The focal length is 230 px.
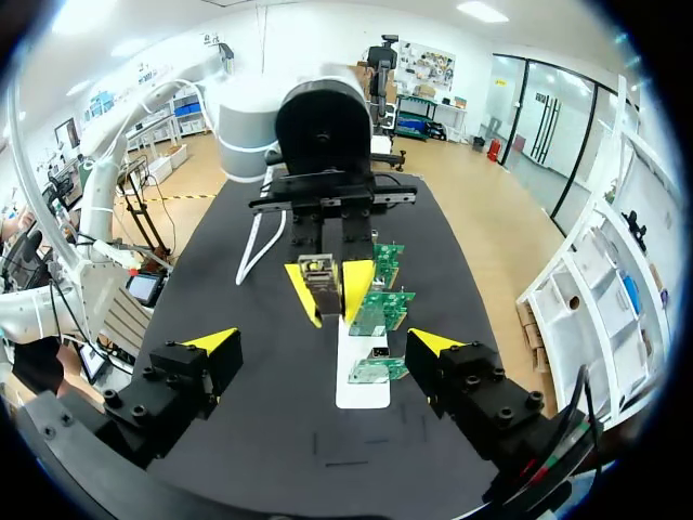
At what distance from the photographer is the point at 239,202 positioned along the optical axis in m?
0.608

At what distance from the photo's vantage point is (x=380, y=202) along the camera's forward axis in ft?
0.582

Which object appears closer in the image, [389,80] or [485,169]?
[389,80]

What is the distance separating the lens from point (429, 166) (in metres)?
2.620

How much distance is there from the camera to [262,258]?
466 millimetres

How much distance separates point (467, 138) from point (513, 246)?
3.272 metres

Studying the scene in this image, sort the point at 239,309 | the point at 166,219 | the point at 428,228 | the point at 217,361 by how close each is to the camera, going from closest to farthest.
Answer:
the point at 217,361 < the point at 239,309 < the point at 428,228 < the point at 166,219

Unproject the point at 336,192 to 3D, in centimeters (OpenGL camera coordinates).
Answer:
(0.3, 4.5, -16.7)

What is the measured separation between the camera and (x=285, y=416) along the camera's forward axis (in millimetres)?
260

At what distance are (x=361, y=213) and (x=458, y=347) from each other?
0.372 ft

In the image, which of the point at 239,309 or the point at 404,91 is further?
the point at 404,91

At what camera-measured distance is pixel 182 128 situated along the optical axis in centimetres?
348.6

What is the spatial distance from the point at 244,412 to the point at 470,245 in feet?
6.175

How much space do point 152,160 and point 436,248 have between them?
158.19 inches

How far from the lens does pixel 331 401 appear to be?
0.923 ft

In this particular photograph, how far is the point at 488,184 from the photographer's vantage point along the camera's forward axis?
246.2 cm

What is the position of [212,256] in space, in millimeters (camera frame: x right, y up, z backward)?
(-266, -7, -463)

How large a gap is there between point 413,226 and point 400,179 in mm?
256

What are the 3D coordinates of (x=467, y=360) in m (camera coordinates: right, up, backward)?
(0.049, -0.039, -0.066)

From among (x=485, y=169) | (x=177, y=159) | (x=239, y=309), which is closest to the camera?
(x=239, y=309)

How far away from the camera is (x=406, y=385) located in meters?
0.298

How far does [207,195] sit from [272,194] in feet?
7.355

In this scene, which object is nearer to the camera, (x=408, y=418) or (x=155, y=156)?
(x=408, y=418)
